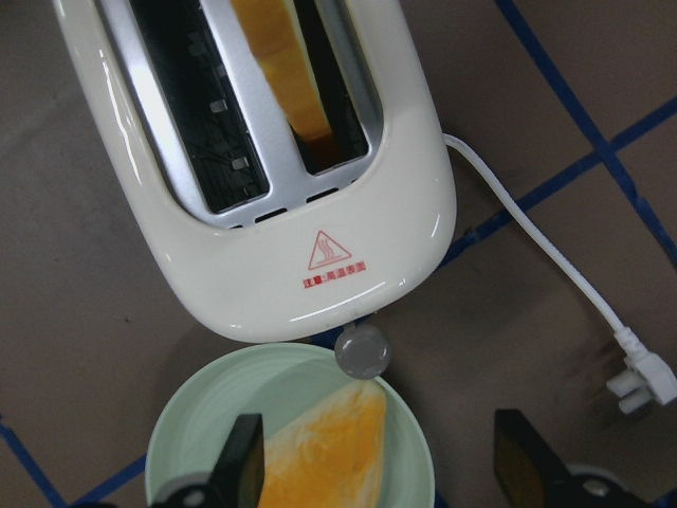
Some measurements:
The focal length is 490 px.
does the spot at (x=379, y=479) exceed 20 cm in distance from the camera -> Yes.
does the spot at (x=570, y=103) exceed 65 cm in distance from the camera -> No.
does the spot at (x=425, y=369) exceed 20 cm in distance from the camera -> Yes.
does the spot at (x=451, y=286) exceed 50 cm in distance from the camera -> No.
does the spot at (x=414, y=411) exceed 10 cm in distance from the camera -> Yes.
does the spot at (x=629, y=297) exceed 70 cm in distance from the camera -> No.
